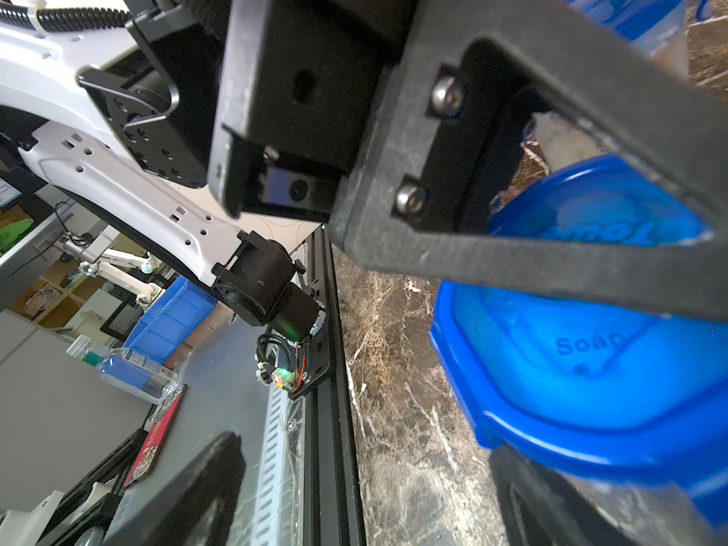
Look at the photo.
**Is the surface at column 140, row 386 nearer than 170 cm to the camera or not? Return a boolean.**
True

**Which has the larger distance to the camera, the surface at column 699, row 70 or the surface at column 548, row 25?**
The surface at column 699, row 70

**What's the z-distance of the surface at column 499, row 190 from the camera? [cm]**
8.5 cm

